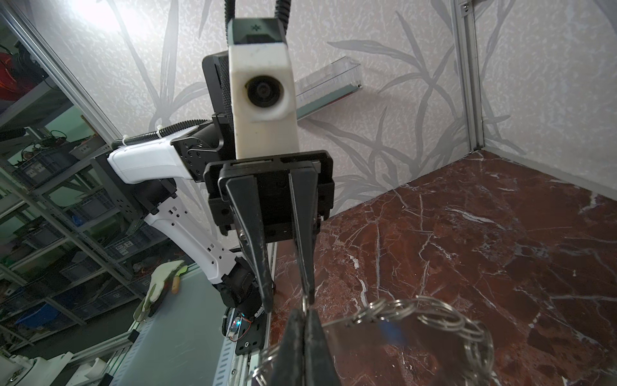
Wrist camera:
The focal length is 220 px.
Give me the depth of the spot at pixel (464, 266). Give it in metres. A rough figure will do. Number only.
0.42
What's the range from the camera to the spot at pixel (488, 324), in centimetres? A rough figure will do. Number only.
33
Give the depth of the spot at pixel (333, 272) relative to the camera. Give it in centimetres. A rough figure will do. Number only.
55
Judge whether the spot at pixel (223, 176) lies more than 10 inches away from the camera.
No
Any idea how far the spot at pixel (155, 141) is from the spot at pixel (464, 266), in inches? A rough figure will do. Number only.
23
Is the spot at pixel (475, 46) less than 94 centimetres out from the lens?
Yes
